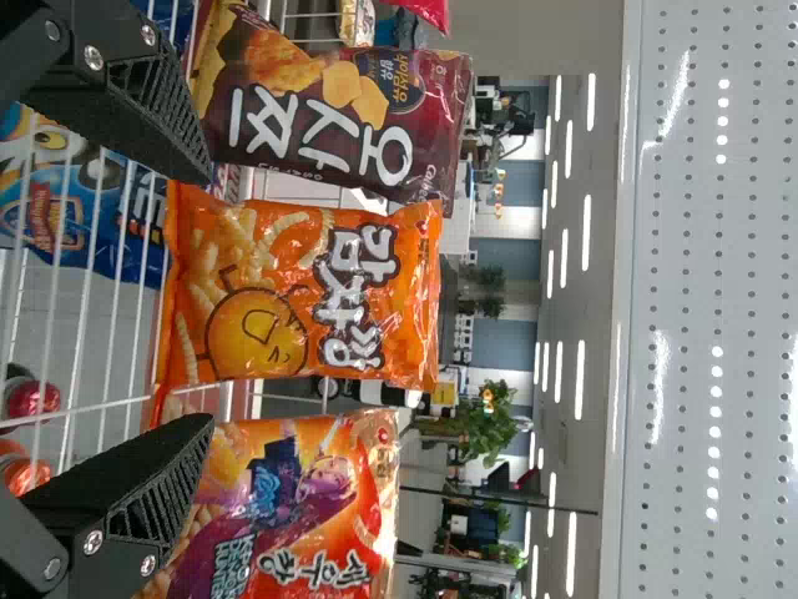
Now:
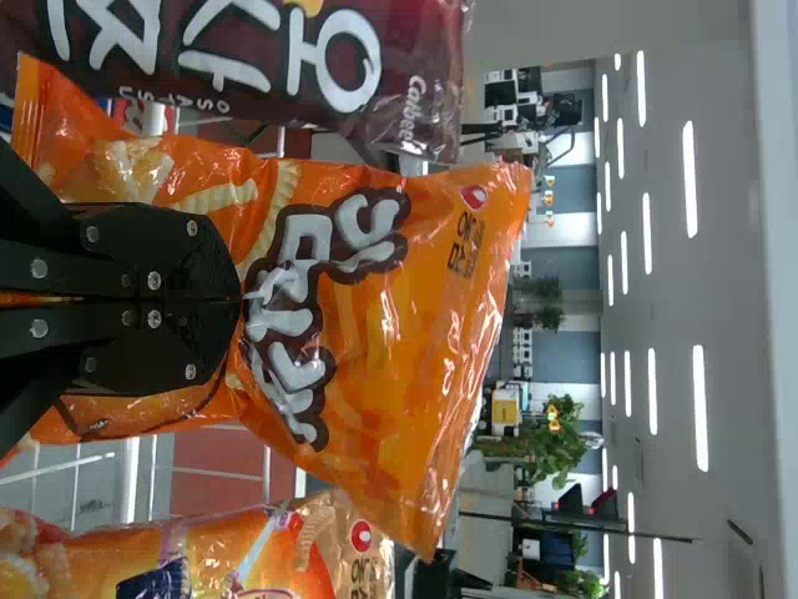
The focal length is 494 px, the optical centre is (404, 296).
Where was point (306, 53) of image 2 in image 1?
[371, 151]
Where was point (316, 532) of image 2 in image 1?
[359, 430]
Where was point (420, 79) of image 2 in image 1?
[433, 166]
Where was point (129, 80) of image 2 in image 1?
[267, 160]
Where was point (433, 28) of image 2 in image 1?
[443, 135]
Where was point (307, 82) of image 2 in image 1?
[370, 168]
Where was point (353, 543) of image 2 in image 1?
[379, 439]
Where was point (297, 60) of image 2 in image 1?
[366, 155]
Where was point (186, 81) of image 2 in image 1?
[300, 163]
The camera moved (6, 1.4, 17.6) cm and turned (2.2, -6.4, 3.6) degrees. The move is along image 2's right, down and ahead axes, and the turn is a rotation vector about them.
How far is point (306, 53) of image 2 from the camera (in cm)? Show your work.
In image 1: (371, 151)
Lens distortion: small
Without the rotation = (371, 151) rotated by (-2.2, 6.4, -3.6) degrees = (418, 172)
Shift in y = 172 - 53 = 119 px
Pixels from centre = 172 - 296 = -124 px
Depth = (focal length * move down - pixels from centre * move ahead) / shift = (494 * 1.4 - (-124) * 17.6) / 119 = (691.6 - (-2182.4)) / 119 = 2874 / 119 = 24.2 cm
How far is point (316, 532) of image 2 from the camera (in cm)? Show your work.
In image 1: (359, 430)
Lens distortion: small
Without the rotation = (359, 430) rotated by (-2.2, 6.4, -3.6) degrees = (423, 451)
Shift in x = 423 - 316 = 107 px
Pixels from centre = 423 - 404 = 19 px
Depth = (focal length * move right - pixels from centre * move ahead) / shift = (494 * 6 - 19 * 17.6) / 107 = (2964 - 334.4) / 107 = 2629.6 / 107 = 24.6 cm
